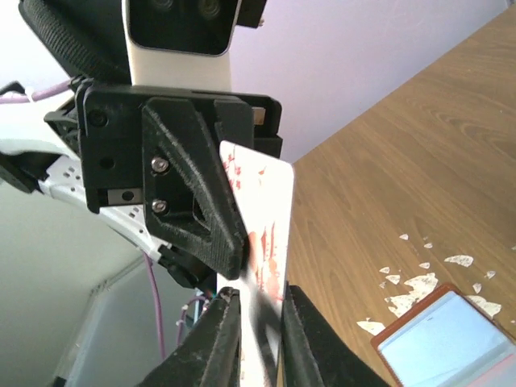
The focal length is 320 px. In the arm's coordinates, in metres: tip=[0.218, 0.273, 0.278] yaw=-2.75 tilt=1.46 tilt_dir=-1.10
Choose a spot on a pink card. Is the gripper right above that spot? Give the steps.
Pink card: at (260, 177)
Spot straight below the gripper: (260, 303)
Gap right in the image ≈ 0.020 m
Gap up in the image ≈ 0.015 m
Image right, in the arm's axes = (cos(yaw), sin(yaw)) = (cos(-2.75), sin(-2.75)) = (-0.924, -0.382)
Image up, in the arm's axes = (-sin(yaw), cos(yaw)) = (0.382, -0.924)
Move = gap right * image right + gap up * image up = 0.020 * (-0.924, -0.382) + 0.015 * (0.382, -0.924) = (-0.013, -0.022) m
New position = tip + move = (0.218, 0.273) + (-0.013, -0.022) = (0.205, 0.251) m
Length of the move = sqrt((-0.013)^2 + (-0.022)^2) = 0.026 m
Lined up (within 0.02 m)? 0.026 >= 0.02, so no
